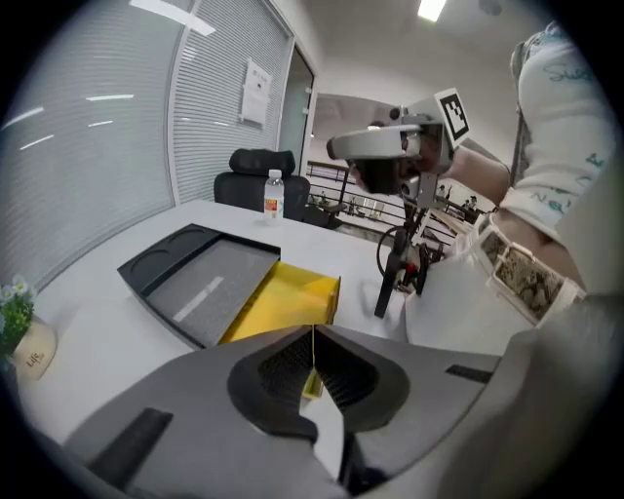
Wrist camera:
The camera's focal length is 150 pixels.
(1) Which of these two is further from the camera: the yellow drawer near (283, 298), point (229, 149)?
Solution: point (229, 149)
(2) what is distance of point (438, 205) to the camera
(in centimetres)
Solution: 16.9
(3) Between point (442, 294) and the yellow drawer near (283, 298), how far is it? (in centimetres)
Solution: 26.2
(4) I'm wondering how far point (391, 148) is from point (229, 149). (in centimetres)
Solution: 117.5
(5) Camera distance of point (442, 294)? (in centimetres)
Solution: 16.5
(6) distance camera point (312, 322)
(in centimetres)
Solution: 23.9
